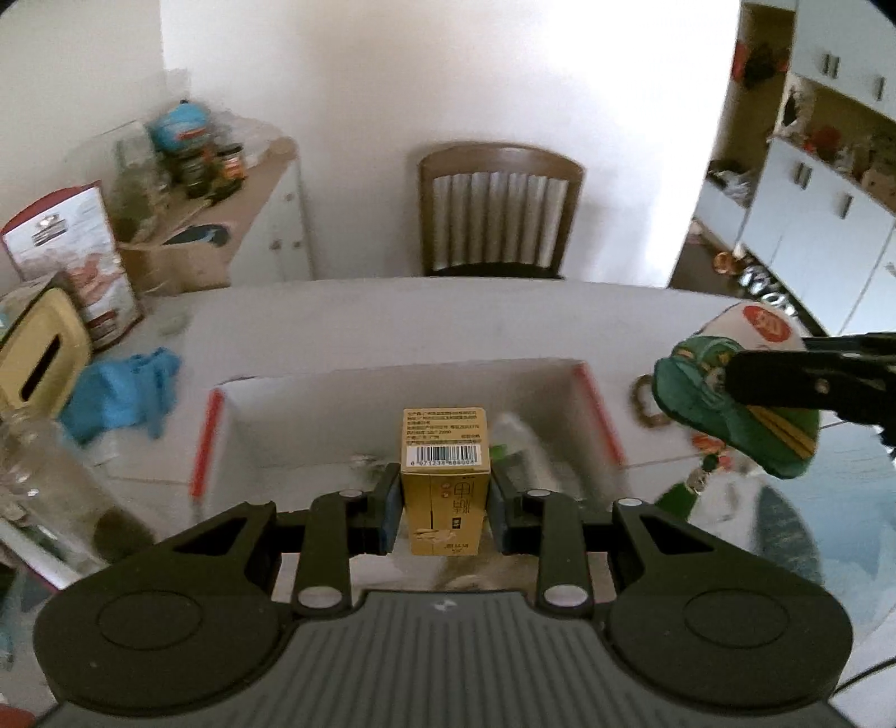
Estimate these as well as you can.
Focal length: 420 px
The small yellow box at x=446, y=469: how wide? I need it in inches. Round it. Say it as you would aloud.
one inch
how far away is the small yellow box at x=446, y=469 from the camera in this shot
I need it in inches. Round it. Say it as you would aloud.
five inches
